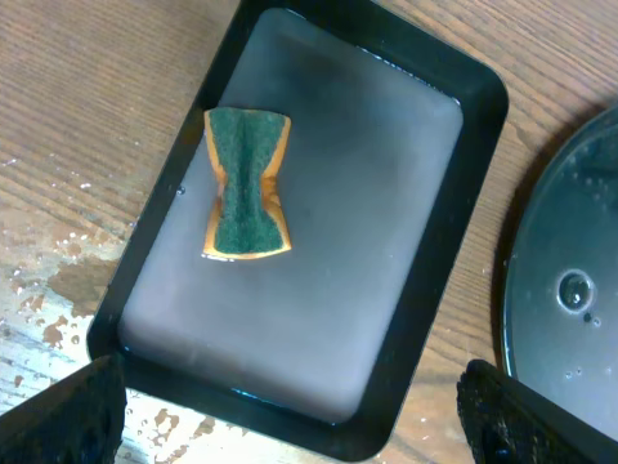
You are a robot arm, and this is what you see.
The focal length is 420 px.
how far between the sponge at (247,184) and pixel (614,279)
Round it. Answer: Approximately 31 cm.
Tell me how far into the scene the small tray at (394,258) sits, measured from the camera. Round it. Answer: It's 30 cm away.
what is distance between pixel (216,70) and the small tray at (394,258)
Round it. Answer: Straight line: 17 cm.
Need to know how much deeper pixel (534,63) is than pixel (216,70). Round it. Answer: Close to 9 cm.
